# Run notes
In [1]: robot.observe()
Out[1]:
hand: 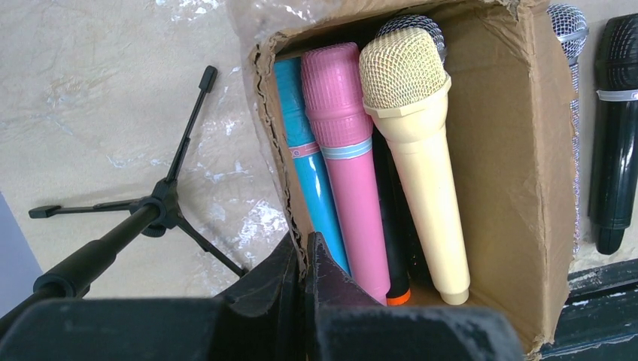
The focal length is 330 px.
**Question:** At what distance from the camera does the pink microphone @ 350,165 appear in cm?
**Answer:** 21.8

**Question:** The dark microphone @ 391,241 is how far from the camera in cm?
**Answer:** 27.0

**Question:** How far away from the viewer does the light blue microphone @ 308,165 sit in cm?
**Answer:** 23.2

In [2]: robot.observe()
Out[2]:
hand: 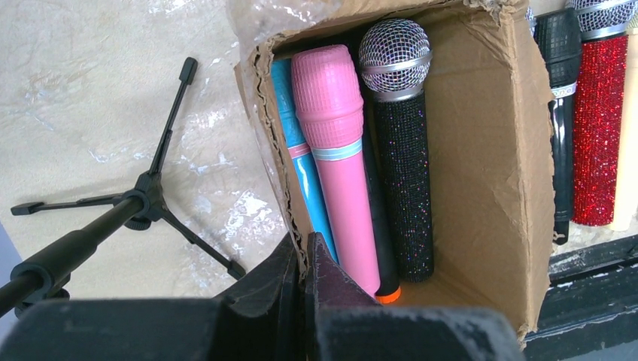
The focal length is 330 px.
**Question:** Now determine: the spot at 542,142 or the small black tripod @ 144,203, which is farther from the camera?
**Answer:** small black tripod @ 144,203

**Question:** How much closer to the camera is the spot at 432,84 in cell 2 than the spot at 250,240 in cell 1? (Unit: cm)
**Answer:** 9.5

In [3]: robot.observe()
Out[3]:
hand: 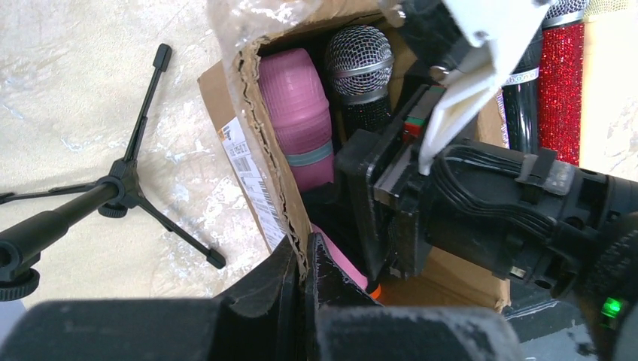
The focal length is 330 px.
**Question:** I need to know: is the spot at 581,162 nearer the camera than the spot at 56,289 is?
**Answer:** No.

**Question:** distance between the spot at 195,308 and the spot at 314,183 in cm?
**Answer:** 18.7

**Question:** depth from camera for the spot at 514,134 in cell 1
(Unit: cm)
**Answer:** 19.9

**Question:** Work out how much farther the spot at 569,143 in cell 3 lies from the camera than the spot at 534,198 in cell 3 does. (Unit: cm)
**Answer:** 20.6

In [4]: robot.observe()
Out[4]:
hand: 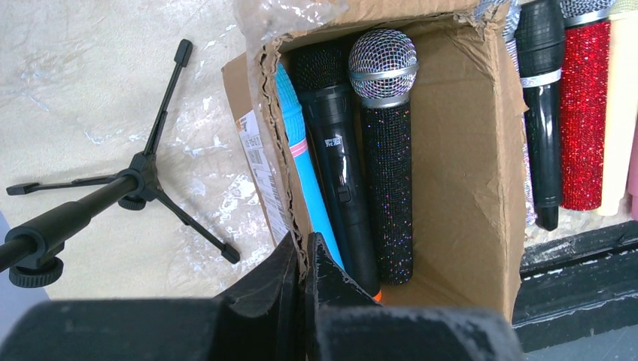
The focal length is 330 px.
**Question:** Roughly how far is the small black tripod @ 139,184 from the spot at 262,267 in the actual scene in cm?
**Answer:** 22.1

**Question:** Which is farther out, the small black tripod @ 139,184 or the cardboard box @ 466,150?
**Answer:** small black tripod

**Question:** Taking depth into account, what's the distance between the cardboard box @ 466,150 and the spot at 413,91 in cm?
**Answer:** 6.2

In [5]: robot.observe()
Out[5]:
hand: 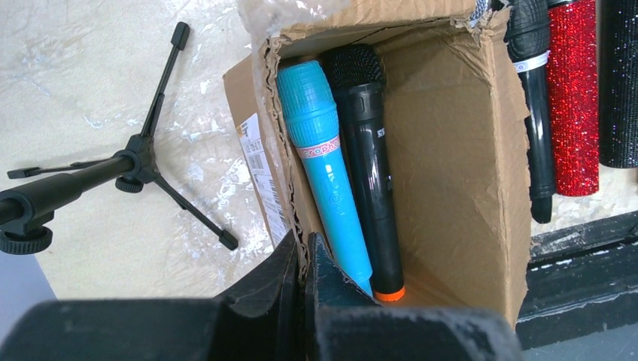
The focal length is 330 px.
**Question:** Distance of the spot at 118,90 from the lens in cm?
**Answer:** 29.4

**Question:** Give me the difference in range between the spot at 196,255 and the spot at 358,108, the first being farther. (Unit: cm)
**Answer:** 7.8

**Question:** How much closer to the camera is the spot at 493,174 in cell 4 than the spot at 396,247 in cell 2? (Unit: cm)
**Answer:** 7.0

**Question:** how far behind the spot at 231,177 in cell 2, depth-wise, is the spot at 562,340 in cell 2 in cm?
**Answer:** 9.4

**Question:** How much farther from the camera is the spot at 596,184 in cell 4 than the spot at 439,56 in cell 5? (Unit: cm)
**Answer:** 11.3

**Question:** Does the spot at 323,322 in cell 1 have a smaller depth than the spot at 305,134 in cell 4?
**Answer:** Yes.

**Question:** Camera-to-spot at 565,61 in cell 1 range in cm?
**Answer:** 20.1

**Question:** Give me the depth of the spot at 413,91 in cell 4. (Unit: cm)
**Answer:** 25.3

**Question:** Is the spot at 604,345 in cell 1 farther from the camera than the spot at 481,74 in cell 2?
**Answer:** Yes.

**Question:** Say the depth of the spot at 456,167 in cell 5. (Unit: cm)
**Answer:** 24.0

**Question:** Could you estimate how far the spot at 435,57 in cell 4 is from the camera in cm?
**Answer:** 22.4

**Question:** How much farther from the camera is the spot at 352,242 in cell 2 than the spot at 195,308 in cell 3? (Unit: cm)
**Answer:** 21.9

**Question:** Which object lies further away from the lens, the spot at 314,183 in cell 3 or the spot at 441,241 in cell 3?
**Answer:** spot at 314,183 in cell 3

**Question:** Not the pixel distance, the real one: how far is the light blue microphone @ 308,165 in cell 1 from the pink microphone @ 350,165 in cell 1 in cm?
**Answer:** 3.2

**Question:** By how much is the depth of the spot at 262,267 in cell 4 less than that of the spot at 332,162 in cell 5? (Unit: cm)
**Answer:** 17.0

